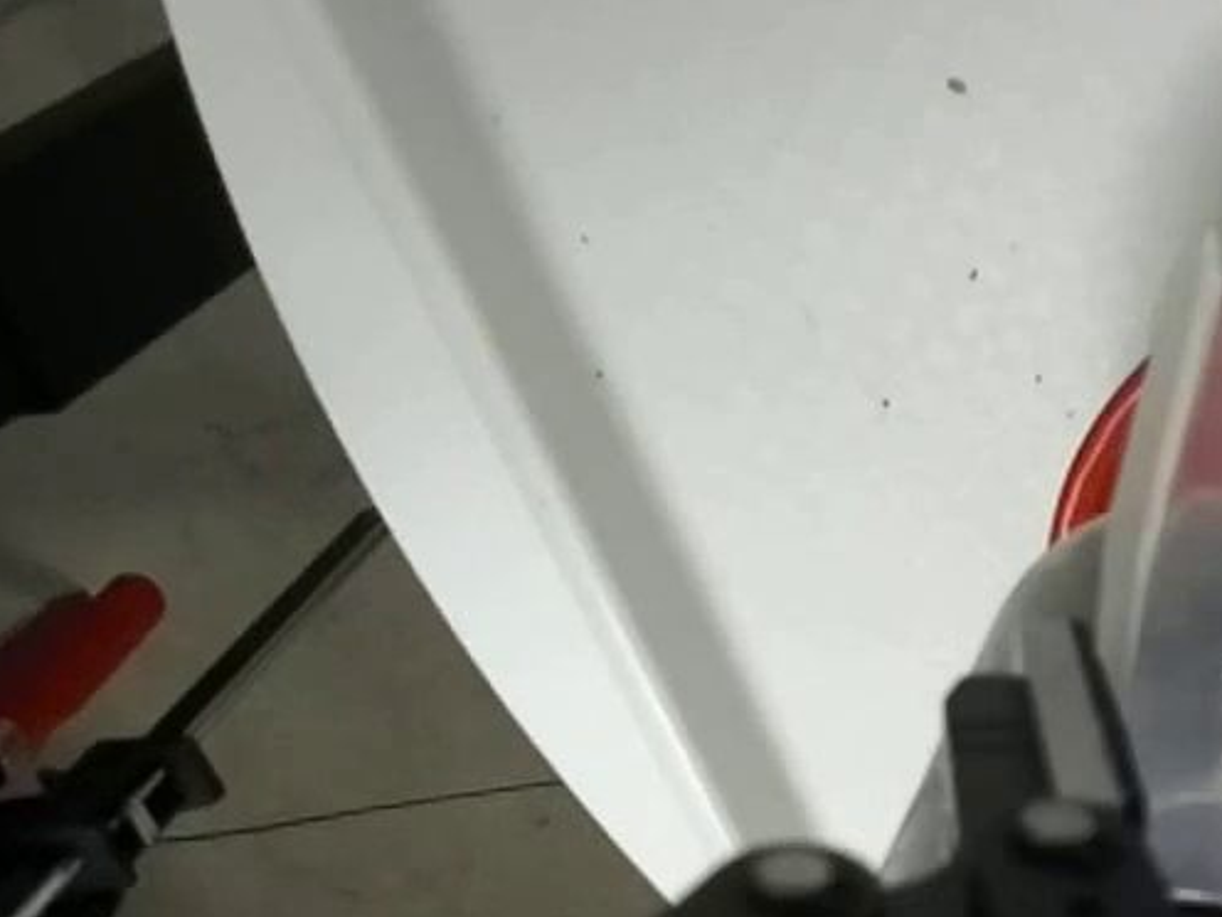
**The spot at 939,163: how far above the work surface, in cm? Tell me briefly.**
Its height is 0.0 cm.

